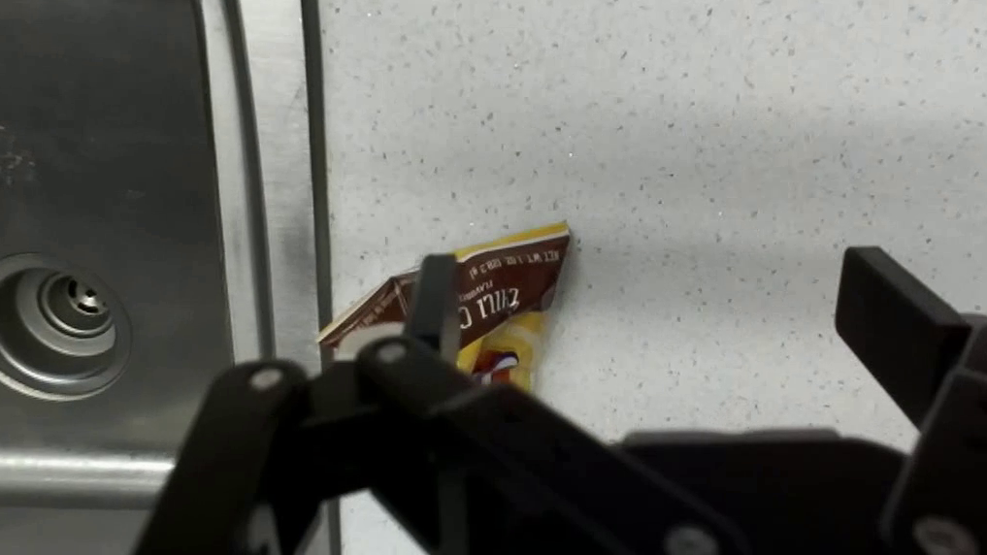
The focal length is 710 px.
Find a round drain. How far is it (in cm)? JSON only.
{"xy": [45, 313], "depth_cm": 51.9}
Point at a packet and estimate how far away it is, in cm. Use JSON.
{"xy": [506, 267], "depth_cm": 31.4}
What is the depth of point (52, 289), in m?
0.509
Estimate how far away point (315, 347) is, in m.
0.349
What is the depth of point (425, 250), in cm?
33.9
